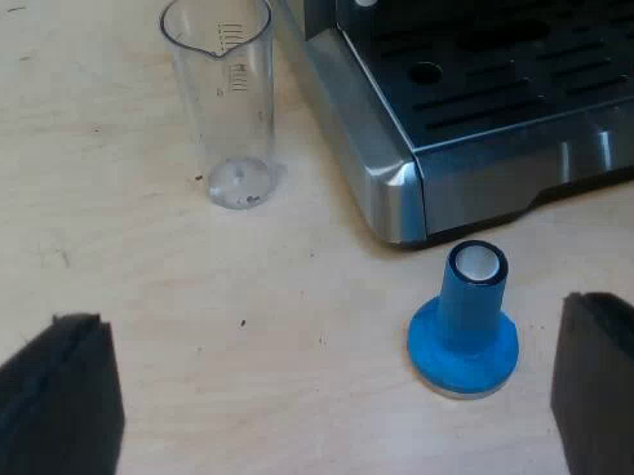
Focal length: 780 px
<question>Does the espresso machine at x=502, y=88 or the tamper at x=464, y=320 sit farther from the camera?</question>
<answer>the espresso machine</answer>
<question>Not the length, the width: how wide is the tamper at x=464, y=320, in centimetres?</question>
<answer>4.5 cm</answer>
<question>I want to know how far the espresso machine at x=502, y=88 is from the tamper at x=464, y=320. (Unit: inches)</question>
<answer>5.4 in</answer>
